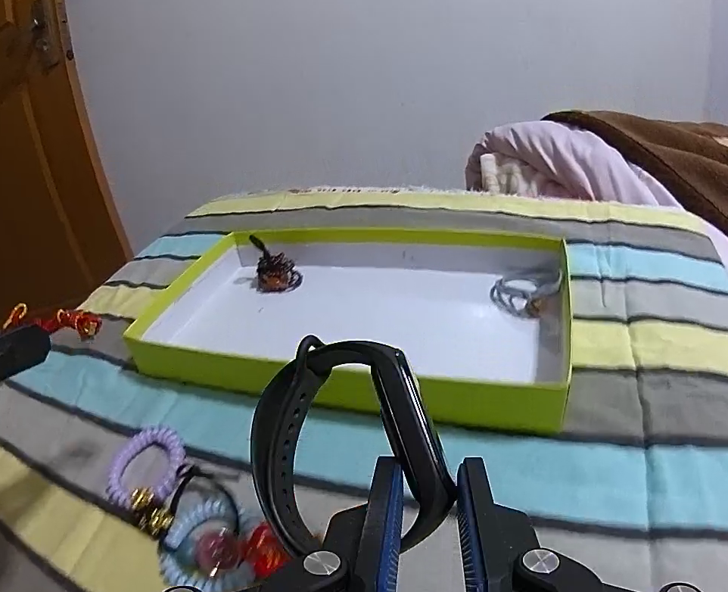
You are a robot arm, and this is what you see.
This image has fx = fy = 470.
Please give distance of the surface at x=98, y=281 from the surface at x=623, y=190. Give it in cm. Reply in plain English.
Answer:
Roughly 118.2 cm.
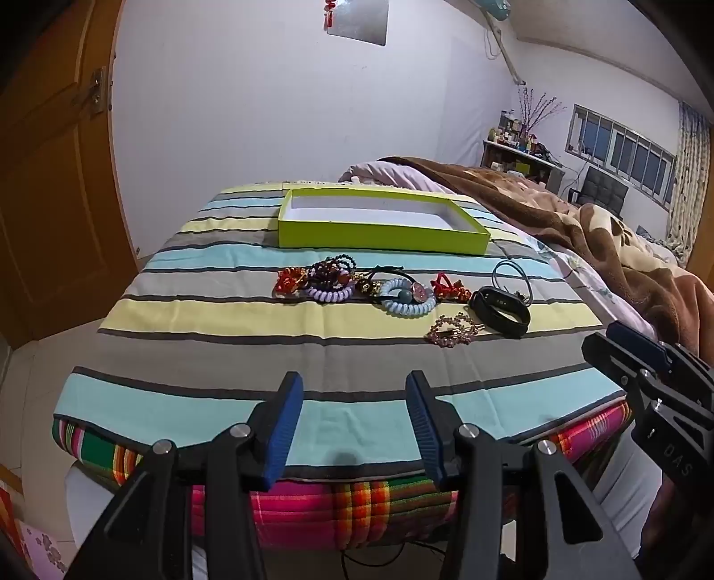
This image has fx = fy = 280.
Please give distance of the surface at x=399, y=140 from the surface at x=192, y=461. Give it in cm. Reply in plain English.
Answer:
Roughly 193.0 cm.
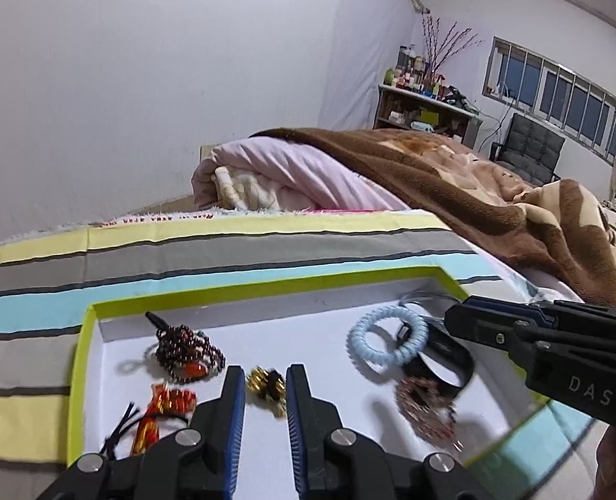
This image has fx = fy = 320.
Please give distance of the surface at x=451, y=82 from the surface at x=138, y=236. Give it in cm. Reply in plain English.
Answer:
Roughly 267.4 cm.
